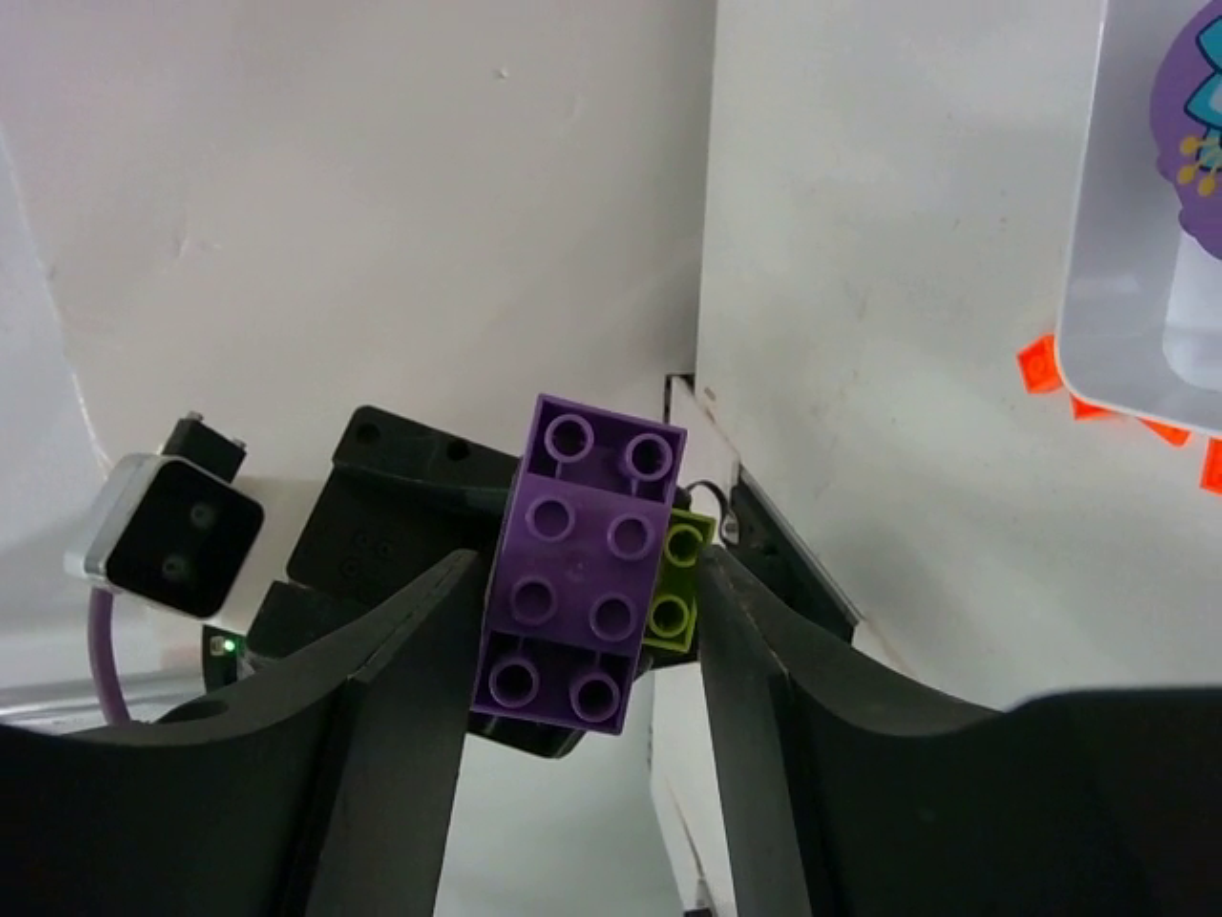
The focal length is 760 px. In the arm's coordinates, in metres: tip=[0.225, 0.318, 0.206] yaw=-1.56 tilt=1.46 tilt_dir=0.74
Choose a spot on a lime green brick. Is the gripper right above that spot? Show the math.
Lime green brick: pixel (673, 610)
Spot straight below the gripper: right of the image
Offset right in the image: about -0.013 m
Offset up in the image: about -0.014 m
Image right, in the arm's axes = (cos(yaw), sin(yaw)) = (cos(-1.56), sin(-1.56)) = (0.011, -1.000)
Image up, in the arm's axes = (-sin(yaw), cos(yaw)) = (1.000, 0.011)
Move = offset right * image right + offset up * image up = -0.013 * (0.011, -1.000) + (-0.014) * (1.000, 0.011) = (-0.014, 0.013) m
Goal = tip + move = (0.225, 0.318) + (-0.014, 0.013) = (0.211, 0.331) m
Distance to move = sqrt((-0.014)^2 + 0.013^2) = 0.019 m
Lined up (within 0.02 m)? 0.019 < 0.02, so yes
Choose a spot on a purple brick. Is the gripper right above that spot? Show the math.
Purple brick: pixel (604, 449)
Spot straight below the gripper: right of the image
Offset right in the image: about -0.002 m
Offset up in the image: about 0.022 m
Image right, in the arm's axes = (cos(yaw), sin(yaw)) = (cos(-1.56), sin(-1.56)) = (0.011, -1.000)
Image up, in the arm's axes = (-sin(yaw), cos(yaw)) = (1.000, 0.011)
Move = offset right * image right + offset up * image up = -0.002 * (0.011, -1.000) + 0.022 * (1.000, 0.011) = (0.022, 0.002) m
Goal = tip + move = (0.225, 0.318) + (0.022, 0.002) = (0.247, 0.320) m
Distance to move = sqrt(0.022^2 + 0.002^2) = 0.022 m
Lined up (within 0.02 m)? 0.022 >= 0.02, so no
